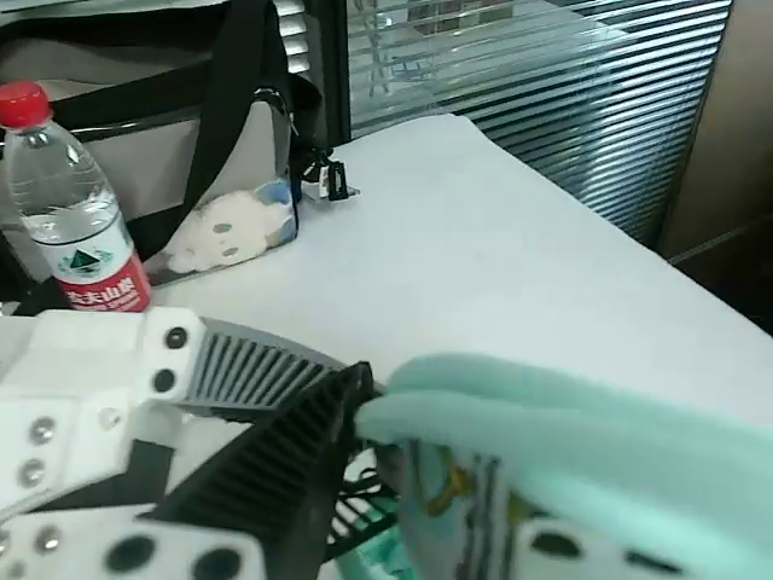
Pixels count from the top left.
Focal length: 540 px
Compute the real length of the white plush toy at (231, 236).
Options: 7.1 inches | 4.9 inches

4.9 inches

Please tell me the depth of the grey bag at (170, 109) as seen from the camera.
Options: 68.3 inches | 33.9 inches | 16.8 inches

16.8 inches

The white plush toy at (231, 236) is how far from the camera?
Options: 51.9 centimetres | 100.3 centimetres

51.9 centimetres

